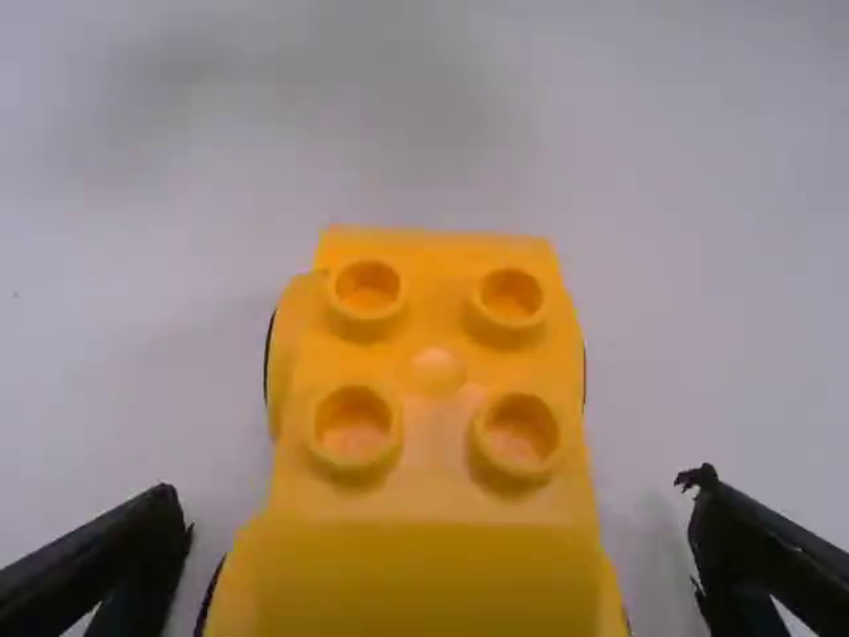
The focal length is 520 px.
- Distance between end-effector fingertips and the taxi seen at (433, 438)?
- about 0.035 meters
